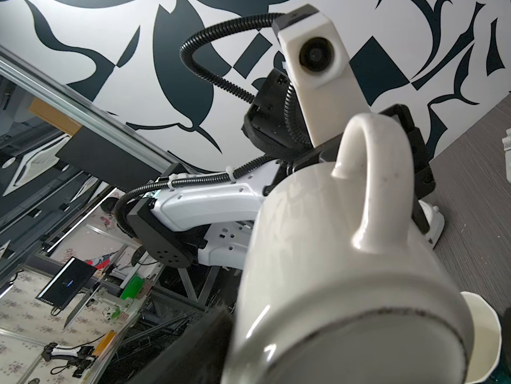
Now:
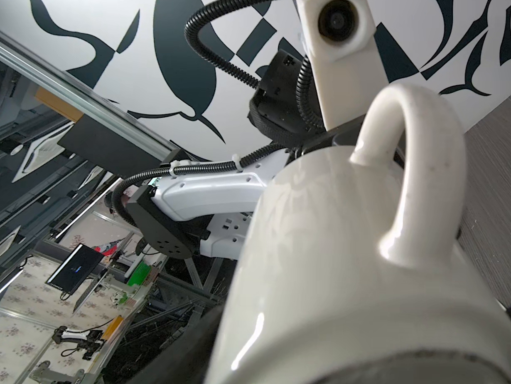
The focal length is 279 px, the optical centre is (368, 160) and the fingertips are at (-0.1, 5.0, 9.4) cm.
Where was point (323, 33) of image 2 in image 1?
[304, 65]
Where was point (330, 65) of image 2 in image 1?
[312, 92]
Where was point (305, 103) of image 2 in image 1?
[293, 123]
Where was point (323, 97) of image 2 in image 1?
[308, 118]
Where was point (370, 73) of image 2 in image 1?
[348, 96]
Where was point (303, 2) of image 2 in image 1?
[285, 42]
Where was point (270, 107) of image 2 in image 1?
[263, 121]
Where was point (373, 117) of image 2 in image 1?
[347, 140]
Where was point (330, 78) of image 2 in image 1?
[312, 102]
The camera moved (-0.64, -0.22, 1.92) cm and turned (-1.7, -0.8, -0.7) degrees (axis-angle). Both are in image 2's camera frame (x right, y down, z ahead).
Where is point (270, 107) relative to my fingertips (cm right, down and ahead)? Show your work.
Same point in image 1: (263, 121)
Lens distortion: small
Without the rotation = (263, 121) rotated by (1.7, 0.8, 0.7) degrees = (267, 111)
Shift in y = 111 - 107 = 4 px, too small to triangulate
Estimated depth ≈ 23.4 cm
Right of the camera ≈ -8.2 cm
Down from the camera ≈ -4.2 cm
Offset = (right, down, depth) - fingertips = (-8.2, -4.2, 23.4) - (-0.1, 5.0, 9.4) = (-8.1, -9.2, 14.0) cm
If I closed now, would that point be between the fingertips? no
